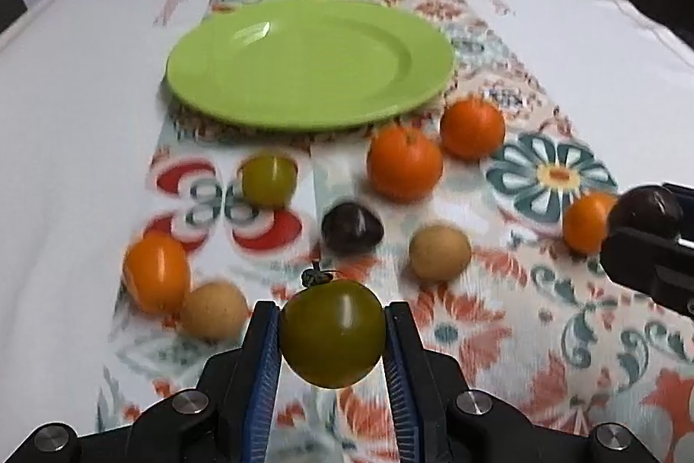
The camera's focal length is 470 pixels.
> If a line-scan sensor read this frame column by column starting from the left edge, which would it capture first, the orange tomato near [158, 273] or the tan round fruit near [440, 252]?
the orange tomato
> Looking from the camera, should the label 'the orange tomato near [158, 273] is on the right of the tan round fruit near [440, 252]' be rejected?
yes
